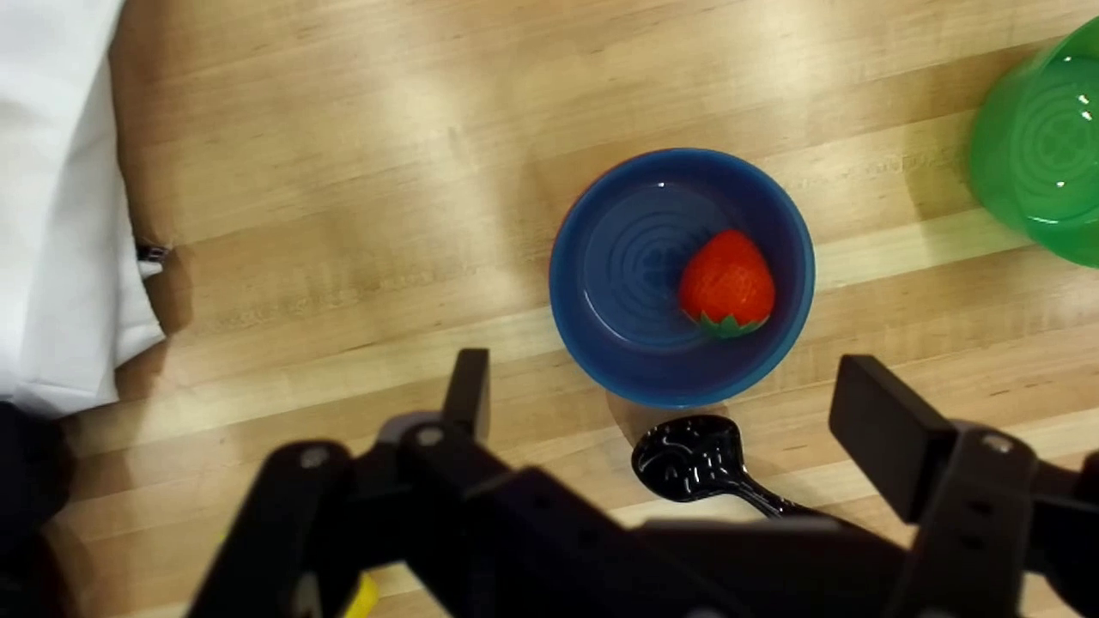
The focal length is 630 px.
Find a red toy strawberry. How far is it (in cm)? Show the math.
Position in the image: (729, 279)
Endpoints: (695, 255), (763, 323)
Apparent size = √((763 − 695)² + (323 − 255)²) = 96 px
True size ≈ 4.4 cm
Distance = focal length × true size ÷ apparent size = 630 × 4.4 ÷ 96 = 28.9 cm
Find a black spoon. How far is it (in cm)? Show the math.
Position in the image: (691, 459)
Endpoints: (721, 494), (733, 421)
Apparent size = √((733 − 721)² + (494 − 421)²) = 74 px
True size ≈ 4.3 cm
Distance = focal length × true size ÷ apparent size = 630 × 4.3 ÷ 74 = 36.6 cm
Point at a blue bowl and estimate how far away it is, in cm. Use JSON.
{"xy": [635, 258], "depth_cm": 32.2}
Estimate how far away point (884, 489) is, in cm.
13.7
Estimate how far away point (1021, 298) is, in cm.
35.0
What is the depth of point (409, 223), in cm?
33.6
